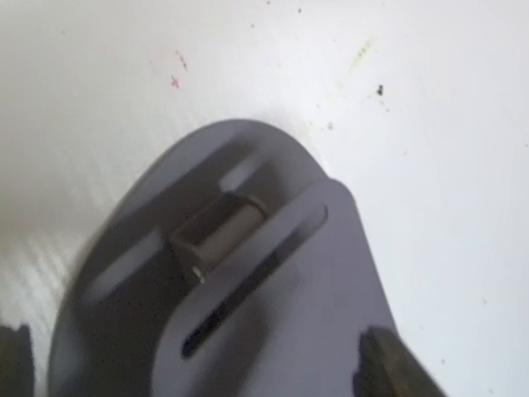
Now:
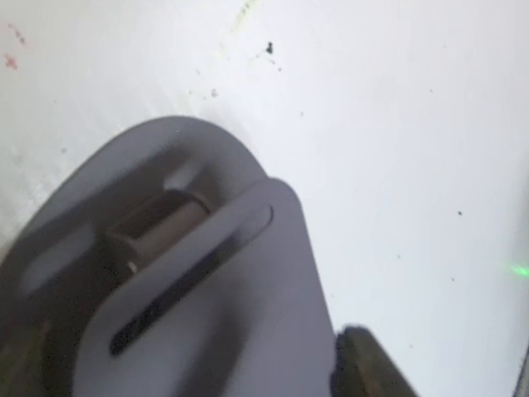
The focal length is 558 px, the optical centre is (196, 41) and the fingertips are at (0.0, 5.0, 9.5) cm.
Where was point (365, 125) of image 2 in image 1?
[460, 171]
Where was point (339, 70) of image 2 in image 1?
[440, 116]
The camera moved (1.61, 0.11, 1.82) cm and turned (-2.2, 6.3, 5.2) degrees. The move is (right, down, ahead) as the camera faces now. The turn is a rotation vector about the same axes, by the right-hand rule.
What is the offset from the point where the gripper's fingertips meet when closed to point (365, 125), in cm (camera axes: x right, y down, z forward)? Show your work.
Match in image 1: (460, 171)
Lens distortion: small
Without the rotation = (460, 171) rotated by (2.2, -6.3, -5.2) degrees = (396, 123)
Shift in x = 396 - 365 = 31 px
Pixels from centre = 396 - 196 = 200 px
Depth = (focal length × move right - pixels from centre × move ahead) / shift = (558 × 1.61 - 200 × 1.82) / 31 = (898.38 - 364) / 31 = 534.38 / 31 = 17.2 cm
Right of the camera ≈ 5.2 cm
Down from the camera ≈ 2.4 cm
From the fingertips = (right, down, depth) - fingertips = (5.2, 2.4, 17.2) - (0.0, 5.0, 9.5) = (5.2, -2.6, 7.7) cm
Between the fingers? no
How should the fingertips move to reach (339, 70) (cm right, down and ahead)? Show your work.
Match in image 1: (440, 116)
Lens distortion: small
Without the rotation = (440, 116) rotated by (2.2, -6.3, -5.2) degrees = (374, 73)
Shift in x = 374 - 339 = 35 px
Pixels from centre = 374 - 196 = 178 px
Depth = (focal length × move right - pixels from centre × move ahead) / shift = (558 × 1.61 - 178 × 1.82) / 35 = (898.38 - 323.96) / 35 = 574.42 / 35 = 16.4 cm
Right of the camera = (x - centre x) × depth / focal length = (339 - 196) × 16.4 / 558 = 4.2 cm
Down from the camera = (y - centre y) × depth / focal length = (70 - 41) × 16.4 / 558 = 0.9 cm
From the fingertips = (right, down, depth) - fingertips = (4.2, 0.9, 16.4) - (0.0, 5.0, 9.5) = (4.2, -4.1, 6.9) cm
Between the fingers? no
